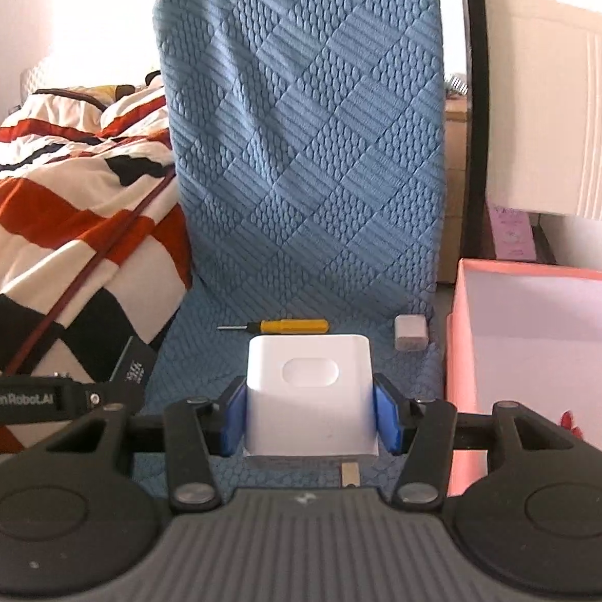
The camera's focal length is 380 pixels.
Depth of the textured blue cushion from the viewer?
40.2 cm.
Depth of the white plug-like block seen at x=410, y=328 from the viewer?
49.0 cm.
Depth of the screwdriver from the viewer?
54.0 cm.
Test: the white plug-like block seen at x=410, y=328 width greater than 3.2 cm? (Y/N)
Y.
Please estimate how far the white plug-like block seen at x=410, y=328 lies from the screwdriver seen at x=268, y=325.
19.9 cm.
